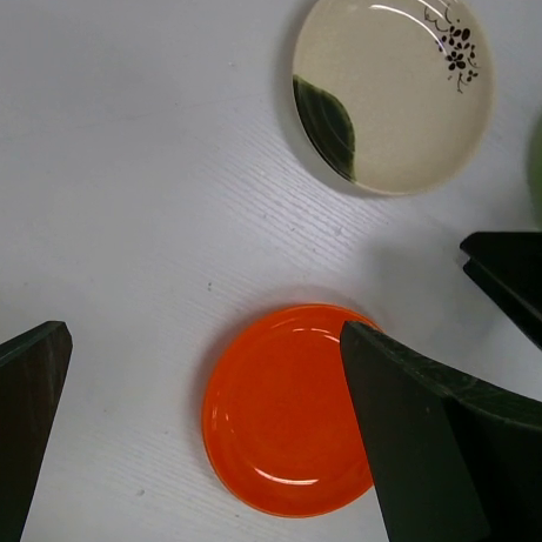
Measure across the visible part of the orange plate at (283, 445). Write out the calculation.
Real size ≈ 14.6 cm
Edge pixels: (285, 516), (290, 308)
Size in pixels = √((290 - 285)² + (516 - 308)²) = 208 px
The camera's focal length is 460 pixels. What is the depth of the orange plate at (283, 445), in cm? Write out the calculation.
Distance = focal length × real size / size in pixels = 460 × 14.6 / 208 = 32.3 cm
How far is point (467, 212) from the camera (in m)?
0.34
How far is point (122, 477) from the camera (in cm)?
30.5
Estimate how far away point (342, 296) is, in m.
0.33
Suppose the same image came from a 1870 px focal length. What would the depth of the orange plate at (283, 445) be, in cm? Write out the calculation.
Distance = focal length × real size / size in pixels = 1870 × 14.6 / 208 = 131.3 cm
